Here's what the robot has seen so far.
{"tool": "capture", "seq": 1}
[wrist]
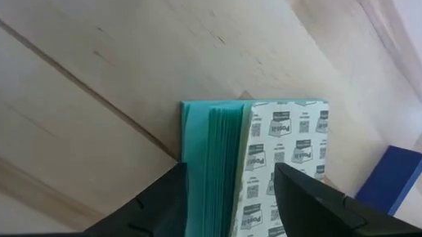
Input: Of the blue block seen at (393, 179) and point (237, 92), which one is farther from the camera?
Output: Measured from the camera, the farther of point (237, 92) and the blue block seen at (393, 179) is the blue block seen at (393, 179).
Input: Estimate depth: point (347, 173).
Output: From the lens, point (347, 173) is about 6 inches away.
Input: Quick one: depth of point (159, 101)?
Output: The photo places point (159, 101) at a depth of 4 inches.
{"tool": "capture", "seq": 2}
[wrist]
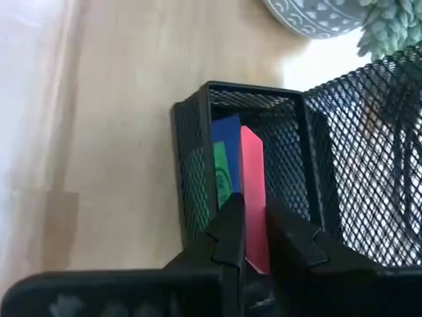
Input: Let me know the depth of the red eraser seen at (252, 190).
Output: The distance between the lens and the red eraser seen at (252, 190) is 4 inches.
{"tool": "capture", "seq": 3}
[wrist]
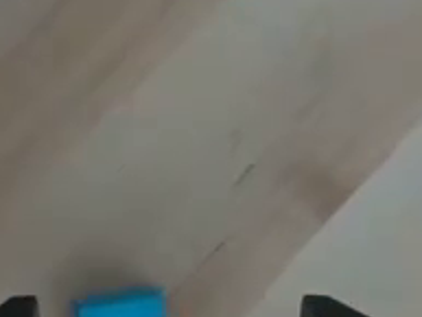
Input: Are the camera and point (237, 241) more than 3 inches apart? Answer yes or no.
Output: Yes
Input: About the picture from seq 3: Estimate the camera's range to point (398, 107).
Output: The distance from the camera to point (398, 107) is 6 inches.
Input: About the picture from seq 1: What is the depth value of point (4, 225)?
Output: The distance between the lens and point (4, 225) is 4 inches.
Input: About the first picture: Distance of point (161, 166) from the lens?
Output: Point (161, 166) is at a depth of 4 inches.
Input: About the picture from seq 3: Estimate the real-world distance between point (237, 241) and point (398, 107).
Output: From point (237, 241) to point (398, 107) it is 2 inches.
